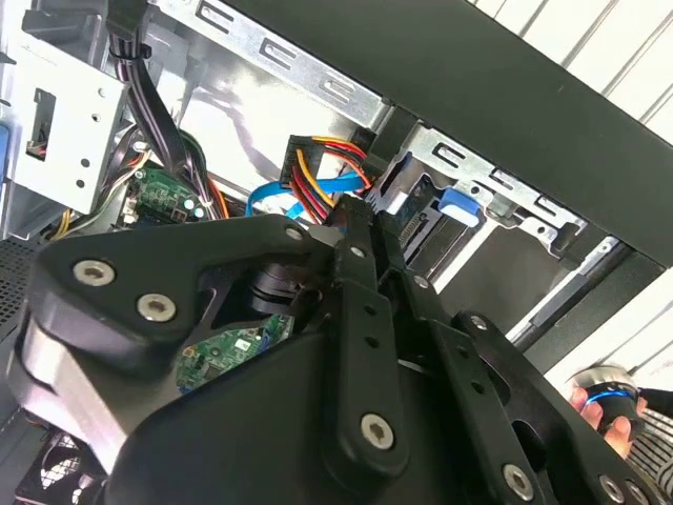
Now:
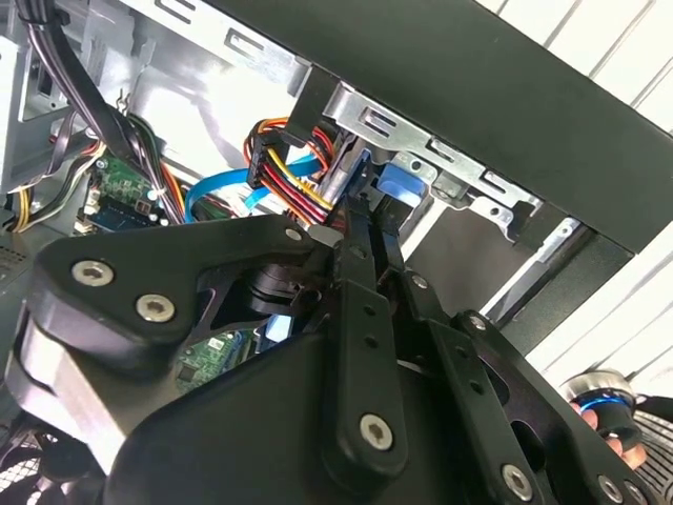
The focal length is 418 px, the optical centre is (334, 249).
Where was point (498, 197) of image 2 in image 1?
[549, 219]
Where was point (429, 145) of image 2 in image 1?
[492, 175]
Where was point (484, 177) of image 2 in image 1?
[538, 202]
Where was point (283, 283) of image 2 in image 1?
moved
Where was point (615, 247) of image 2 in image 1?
[650, 262]
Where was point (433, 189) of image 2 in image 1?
[486, 210]
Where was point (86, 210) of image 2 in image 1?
[126, 219]
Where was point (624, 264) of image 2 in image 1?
[656, 277]
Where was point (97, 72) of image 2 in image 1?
hidden
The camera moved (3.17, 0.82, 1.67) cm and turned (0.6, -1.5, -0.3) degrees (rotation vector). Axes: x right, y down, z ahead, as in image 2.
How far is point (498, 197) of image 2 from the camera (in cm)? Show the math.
Same point in image 1: (549, 219)
Lens distortion: small
Without the rotation = (549, 219) rotated by (-0.6, 1.5, 0.3) degrees = (563, 224)
Parallax in x = 563 - 498 = 65 px
Pixels from centre = 563 - 334 = 229 px
Depth = (focal length · move right - pixels from centre · move ahead) / parallax = (418 · 3.17 - 229 · 1.67) / 65 = (1325.06 - 382.43) / 65 = 942.63 / 65 = 14.5 cm
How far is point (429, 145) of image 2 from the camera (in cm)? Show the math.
Same point in image 1: (492, 175)
Lens distortion: small
Without the rotation = (492, 175) rotated by (-0.6, 1.5, 0.3) degrees = (505, 180)
Parallax in x = 505 - 429 = 76 px
Pixels from centre = 505 - 334 = 171 px
Depth = (focal length · move right - pixels from centre · move ahead) / parallax = (418 · 3.17 - 171 · 1.67) / 76 = (1325.06 - 285.57) / 76 = 1039.49 / 76 = 13.7 cm
